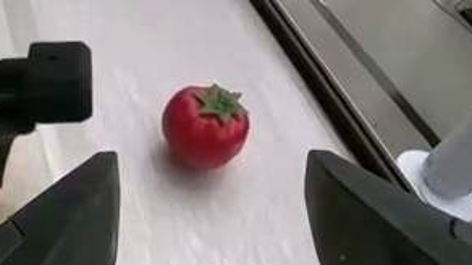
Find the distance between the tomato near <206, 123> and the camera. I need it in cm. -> 41.2
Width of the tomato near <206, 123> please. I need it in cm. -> 6.8
